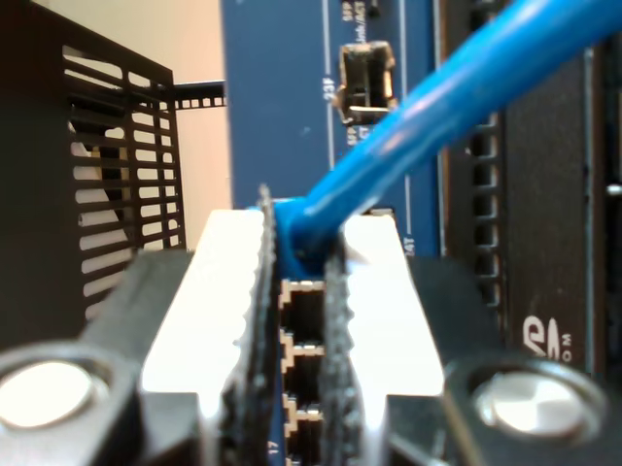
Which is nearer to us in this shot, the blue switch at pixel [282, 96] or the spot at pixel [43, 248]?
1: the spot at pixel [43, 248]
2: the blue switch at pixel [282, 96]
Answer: 2
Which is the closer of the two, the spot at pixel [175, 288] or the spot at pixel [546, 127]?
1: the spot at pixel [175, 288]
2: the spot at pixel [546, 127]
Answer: 1
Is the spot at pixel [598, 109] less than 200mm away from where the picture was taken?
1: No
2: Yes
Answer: 2
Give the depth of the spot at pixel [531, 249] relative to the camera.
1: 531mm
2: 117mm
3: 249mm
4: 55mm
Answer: 2
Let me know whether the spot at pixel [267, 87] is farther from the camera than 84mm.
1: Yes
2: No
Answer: 1
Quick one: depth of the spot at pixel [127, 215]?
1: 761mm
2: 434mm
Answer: 2
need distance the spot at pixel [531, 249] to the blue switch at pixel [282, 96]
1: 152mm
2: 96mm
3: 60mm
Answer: 3
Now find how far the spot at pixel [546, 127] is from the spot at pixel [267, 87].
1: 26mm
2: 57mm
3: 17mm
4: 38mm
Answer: 2
